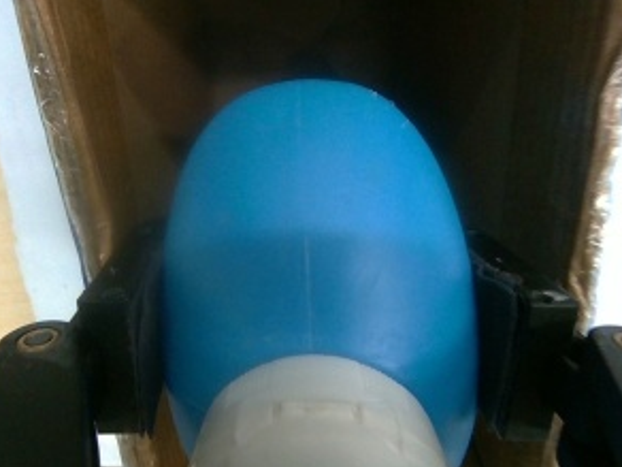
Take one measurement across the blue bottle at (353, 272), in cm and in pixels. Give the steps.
Physical size ≈ 5.2 cm
Endpoints: (164, 266), (469, 277)
Size in the image = sqrt((469 - 164)^2 + (277 - 266)^2) = 305 px
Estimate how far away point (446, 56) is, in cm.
15.4
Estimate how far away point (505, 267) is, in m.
0.08
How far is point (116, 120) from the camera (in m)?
0.10
